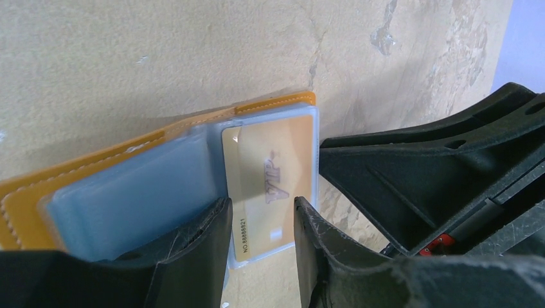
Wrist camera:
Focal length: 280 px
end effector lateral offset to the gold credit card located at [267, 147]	Right 0.003 m.
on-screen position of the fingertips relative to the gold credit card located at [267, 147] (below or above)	Below.
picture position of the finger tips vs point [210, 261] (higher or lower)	Higher.
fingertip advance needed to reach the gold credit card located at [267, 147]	0.023 m.
